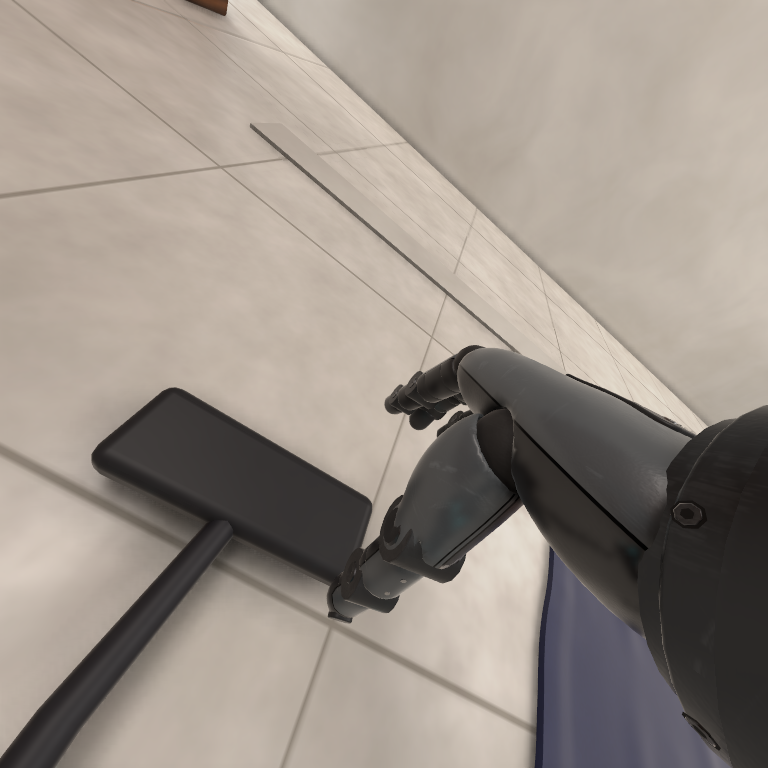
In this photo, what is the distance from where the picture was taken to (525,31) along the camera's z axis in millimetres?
1211

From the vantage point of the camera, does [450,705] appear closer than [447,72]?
Yes

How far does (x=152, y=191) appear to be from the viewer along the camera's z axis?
411 millimetres

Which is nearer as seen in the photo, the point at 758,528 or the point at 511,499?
the point at 758,528

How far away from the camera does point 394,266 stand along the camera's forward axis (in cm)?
69.9

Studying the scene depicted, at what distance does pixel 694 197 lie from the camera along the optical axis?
136.8cm

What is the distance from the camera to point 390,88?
144.1 centimetres

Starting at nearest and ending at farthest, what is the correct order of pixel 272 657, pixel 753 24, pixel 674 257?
pixel 272 657, pixel 753 24, pixel 674 257

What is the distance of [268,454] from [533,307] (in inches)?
48.30

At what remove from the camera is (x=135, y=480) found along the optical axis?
206 mm

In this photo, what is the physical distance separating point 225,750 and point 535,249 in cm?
205.4

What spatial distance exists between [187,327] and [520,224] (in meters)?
1.828

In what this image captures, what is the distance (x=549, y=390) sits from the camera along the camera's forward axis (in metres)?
0.077

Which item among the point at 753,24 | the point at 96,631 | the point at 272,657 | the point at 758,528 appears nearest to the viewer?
the point at 758,528

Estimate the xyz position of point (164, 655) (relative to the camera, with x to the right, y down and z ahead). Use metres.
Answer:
(-0.149, 0.185, 0.199)

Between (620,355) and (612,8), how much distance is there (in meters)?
1.462

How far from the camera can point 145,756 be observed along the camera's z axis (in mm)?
175

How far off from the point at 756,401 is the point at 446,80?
2.611 m

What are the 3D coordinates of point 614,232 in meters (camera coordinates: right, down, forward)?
(1.207, -0.794, 1.534)

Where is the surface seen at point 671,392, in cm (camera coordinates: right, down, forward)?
(192.4, 5.7, 196.0)

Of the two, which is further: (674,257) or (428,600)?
(674,257)

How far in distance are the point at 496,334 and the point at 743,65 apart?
5.026ft

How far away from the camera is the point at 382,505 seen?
34.9 centimetres
